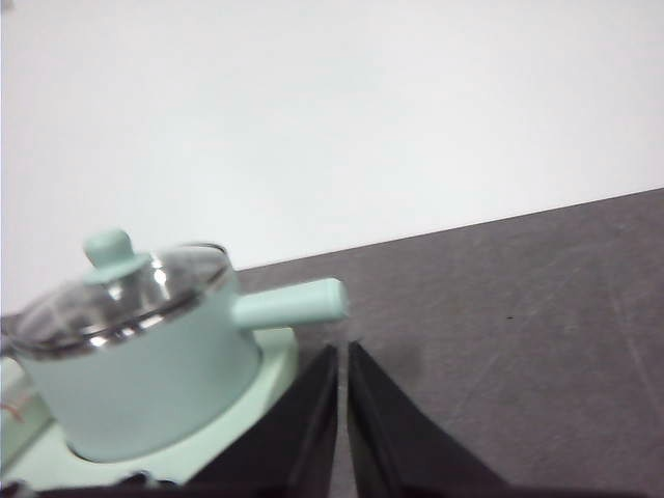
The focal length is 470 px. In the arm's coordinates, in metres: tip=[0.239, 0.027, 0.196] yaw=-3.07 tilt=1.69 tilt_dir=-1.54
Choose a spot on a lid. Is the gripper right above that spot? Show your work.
Lid: pixel (132, 291)
Going straight down, the gripper lands: below the picture
Offset right in the picture: about -0.151 m
Offset up in the picture: about 0.197 m
Picture right, in the arm's axes = (cos(yaw), sin(yaw)) = (cos(-3.07), sin(-3.07)) = (-0.997, -0.072)
Picture up, in the arm's axes = (-sin(yaw), cos(yaw)) = (0.072, -0.997)
Move = offset right * picture right + offset up * picture up = -0.151 * (-0.997, -0.072) + 0.197 * (0.072, -0.997) = (0.165, -0.186) m
Target = tip + move = (0.239, 0.027) + (0.165, -0.186) = (0.404, -0.159) m
Distance to move = sqrt(0.165^2 + (-0.186)^2) = 0.249 m
Lined up (within 0.02 m)? 0.249 >= 0.02, so no
